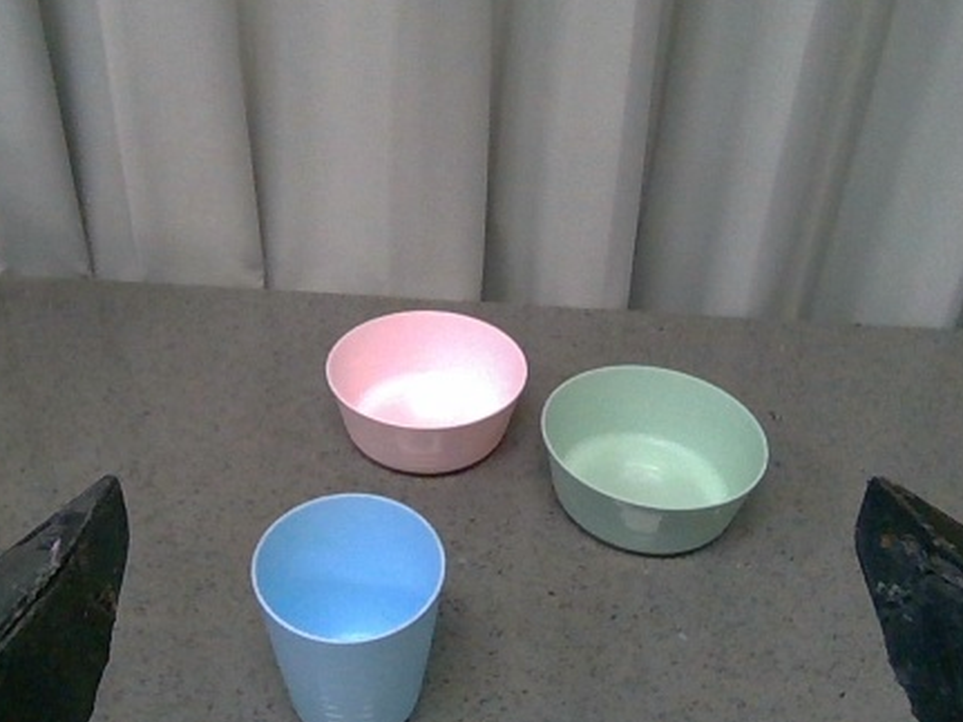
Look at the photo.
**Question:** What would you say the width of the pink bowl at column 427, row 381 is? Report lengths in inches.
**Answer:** 4.4 in

